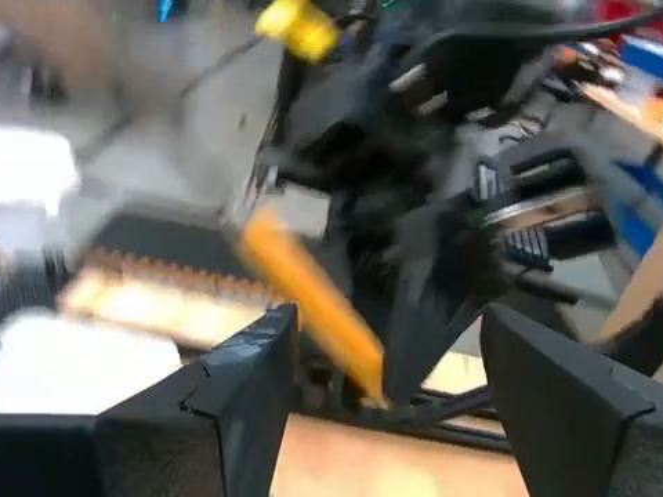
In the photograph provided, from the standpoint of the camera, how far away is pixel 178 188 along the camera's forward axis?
101.56 inches

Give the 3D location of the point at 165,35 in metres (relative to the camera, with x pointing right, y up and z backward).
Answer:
(-1.823, 2.341, -4.961)

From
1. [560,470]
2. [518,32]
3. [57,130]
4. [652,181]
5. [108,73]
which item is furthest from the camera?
[108,73]

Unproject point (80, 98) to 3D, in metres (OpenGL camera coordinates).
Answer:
(-1.825, 1.092, -3.310)

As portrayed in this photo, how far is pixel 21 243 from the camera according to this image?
1.379m

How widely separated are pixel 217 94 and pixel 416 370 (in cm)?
414.5

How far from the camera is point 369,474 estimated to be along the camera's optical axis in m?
0.544

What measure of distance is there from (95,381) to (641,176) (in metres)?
2.909

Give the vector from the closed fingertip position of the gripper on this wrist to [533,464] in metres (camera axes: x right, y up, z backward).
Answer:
(0.024, -0.020, 0.027)

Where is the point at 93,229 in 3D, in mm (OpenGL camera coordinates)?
(-1107, 87, -2111)

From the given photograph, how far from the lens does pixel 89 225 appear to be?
212.2 centimetres

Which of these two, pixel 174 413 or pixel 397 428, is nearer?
pixel 174 413

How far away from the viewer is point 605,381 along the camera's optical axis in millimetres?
65

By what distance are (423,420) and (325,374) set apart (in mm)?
145

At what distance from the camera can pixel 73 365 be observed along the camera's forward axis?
0.514m

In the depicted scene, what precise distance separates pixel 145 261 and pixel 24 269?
91.5 cm

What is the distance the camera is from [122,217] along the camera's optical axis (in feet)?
7.313

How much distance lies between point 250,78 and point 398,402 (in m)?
4.767

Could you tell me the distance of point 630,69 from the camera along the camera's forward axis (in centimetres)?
262.0

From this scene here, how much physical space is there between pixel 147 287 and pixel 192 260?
136.1 centimetres

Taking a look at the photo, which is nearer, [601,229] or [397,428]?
[601,229]

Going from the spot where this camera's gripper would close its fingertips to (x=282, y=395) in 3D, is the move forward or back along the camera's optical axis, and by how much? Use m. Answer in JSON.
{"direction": "back", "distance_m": 0.020}

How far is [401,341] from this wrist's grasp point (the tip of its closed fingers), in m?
0.059

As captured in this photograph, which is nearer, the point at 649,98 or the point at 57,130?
the point at 649,98

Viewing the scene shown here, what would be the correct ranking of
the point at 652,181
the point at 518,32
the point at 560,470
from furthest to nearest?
1. the point at 652,181
2. the point at 518,32
3. the point at 560,470

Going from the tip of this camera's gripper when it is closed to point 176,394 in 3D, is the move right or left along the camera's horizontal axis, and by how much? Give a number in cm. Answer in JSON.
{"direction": "left", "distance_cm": 3.6}

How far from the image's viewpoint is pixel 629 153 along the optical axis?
2654 millimetres
